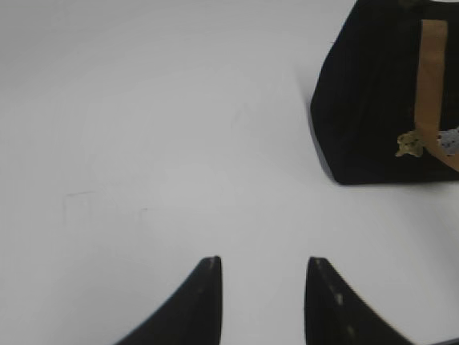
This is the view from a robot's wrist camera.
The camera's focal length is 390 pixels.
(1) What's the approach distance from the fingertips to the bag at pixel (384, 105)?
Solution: 21.7 cm.
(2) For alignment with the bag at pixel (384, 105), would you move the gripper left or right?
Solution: Right.
